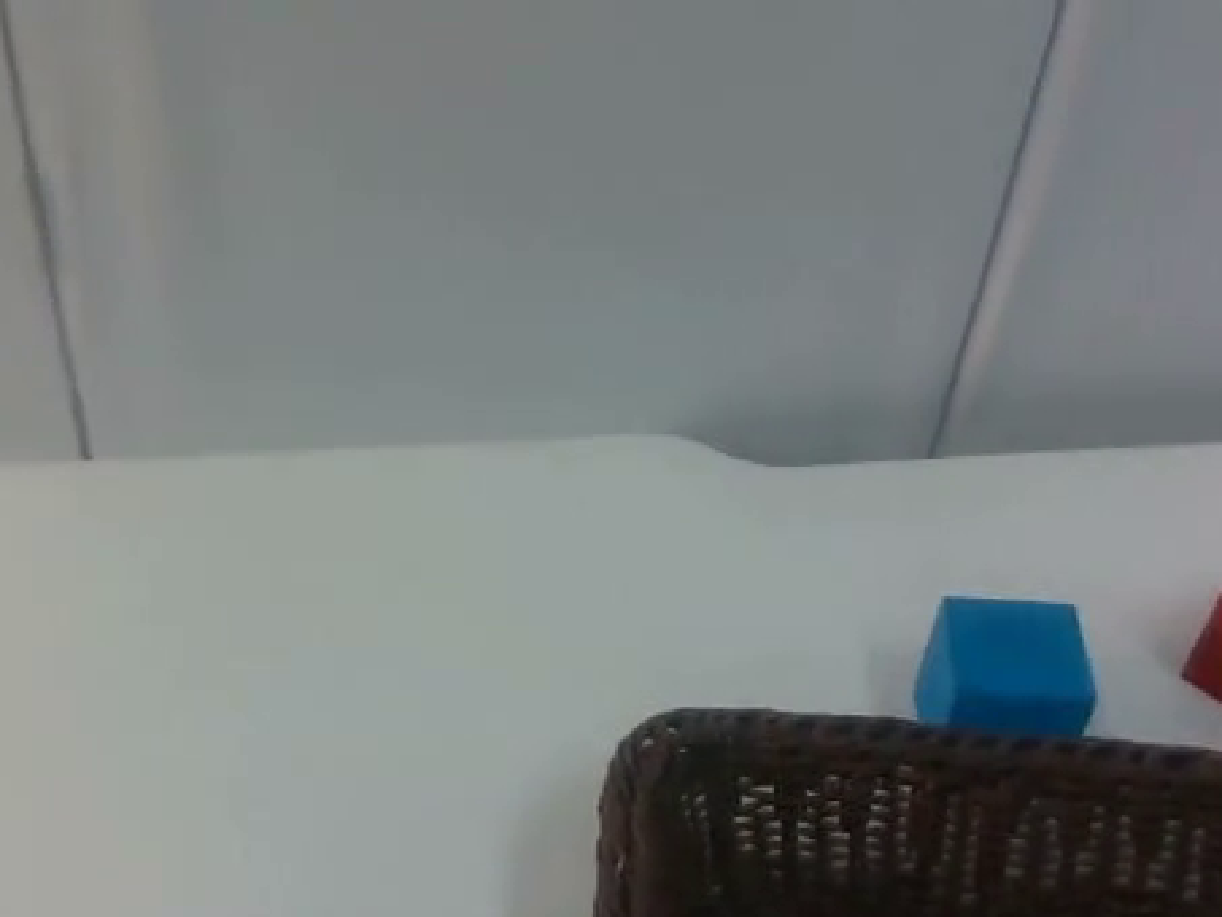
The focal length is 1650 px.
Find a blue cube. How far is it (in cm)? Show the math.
Location: (1004, 667)
Edges: (922, 661), (1092, 671)
Size in pixels = sqrt((1092 - 922)^2 + (671 - 661)^2) = 170 px
Physical size ≈ 6.0 cm
Depth = focal length * physical size / size in pixels = 1650 * 6.0 / 170 = 58.2 cm
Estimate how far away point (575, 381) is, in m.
0.737
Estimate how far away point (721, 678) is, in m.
0.653
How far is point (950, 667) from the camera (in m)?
0.599
